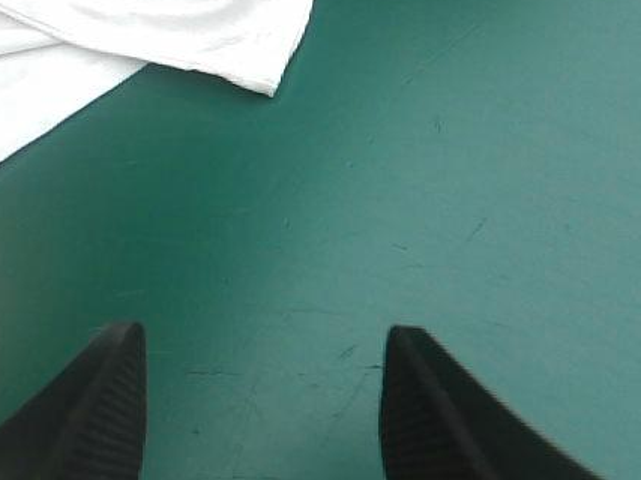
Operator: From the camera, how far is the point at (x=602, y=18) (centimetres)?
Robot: approx. 37.9 cm
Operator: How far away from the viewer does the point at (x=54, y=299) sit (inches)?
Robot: approx. 13.7 in
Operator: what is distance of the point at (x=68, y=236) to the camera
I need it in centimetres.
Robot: approx. 35.6 cm
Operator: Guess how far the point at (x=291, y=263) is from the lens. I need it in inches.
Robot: approx. 13.7 in
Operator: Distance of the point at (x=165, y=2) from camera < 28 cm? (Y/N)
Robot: N
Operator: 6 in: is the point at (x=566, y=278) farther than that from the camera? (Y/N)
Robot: Y
